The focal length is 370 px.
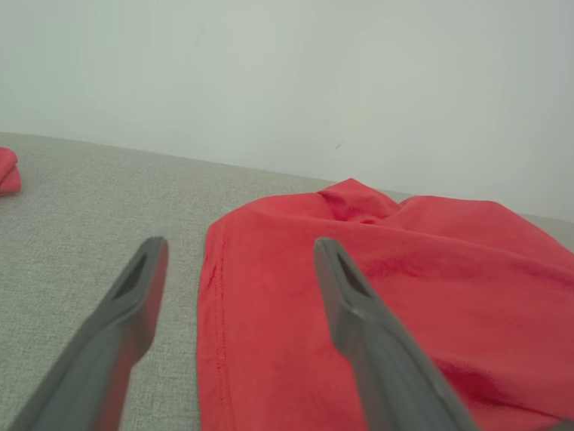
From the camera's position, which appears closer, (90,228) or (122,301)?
(122,301)

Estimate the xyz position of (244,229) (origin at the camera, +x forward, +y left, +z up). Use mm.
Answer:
(286, 33, -11)

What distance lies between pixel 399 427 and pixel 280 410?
0.463ft

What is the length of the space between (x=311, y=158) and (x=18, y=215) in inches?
20.31

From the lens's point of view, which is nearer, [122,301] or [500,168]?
[122,301]

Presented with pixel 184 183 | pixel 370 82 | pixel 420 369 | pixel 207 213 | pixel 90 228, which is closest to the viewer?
pixel 420 369

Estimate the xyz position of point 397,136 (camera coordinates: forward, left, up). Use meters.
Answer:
(0.708, -0.198, 0.141)

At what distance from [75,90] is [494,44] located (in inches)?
27.33

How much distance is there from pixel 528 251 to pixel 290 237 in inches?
8.09

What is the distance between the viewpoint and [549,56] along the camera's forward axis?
0.691m

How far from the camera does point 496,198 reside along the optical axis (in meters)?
0.806

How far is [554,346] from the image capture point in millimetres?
254

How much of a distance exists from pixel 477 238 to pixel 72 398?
1.091 ft

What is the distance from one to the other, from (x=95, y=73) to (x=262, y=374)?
0.566 metres

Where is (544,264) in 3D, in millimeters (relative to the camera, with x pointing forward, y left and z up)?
(301, -193, -38)

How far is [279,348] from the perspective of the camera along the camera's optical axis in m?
0.214

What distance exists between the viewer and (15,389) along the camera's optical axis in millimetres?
158

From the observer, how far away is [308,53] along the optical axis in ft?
2.016

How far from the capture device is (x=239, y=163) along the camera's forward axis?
0.676 m

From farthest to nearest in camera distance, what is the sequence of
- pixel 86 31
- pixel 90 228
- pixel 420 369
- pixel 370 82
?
pixel 370 82, pixel 86 31, pixel 90 228, pixel 420 369

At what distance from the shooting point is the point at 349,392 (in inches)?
7.73

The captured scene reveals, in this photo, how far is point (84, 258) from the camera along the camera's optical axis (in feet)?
0.793

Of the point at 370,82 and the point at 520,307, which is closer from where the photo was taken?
the point at 520,307
